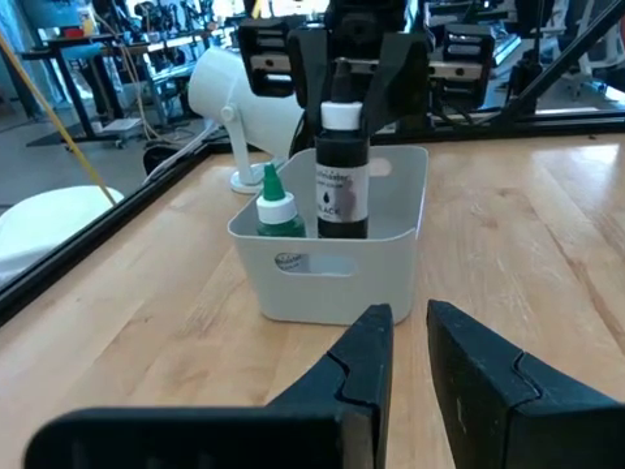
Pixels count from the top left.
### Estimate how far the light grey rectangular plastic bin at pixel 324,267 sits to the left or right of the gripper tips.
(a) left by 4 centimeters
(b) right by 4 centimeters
a

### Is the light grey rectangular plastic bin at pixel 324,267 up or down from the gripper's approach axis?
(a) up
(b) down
b

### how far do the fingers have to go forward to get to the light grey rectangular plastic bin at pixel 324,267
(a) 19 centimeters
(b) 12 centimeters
a

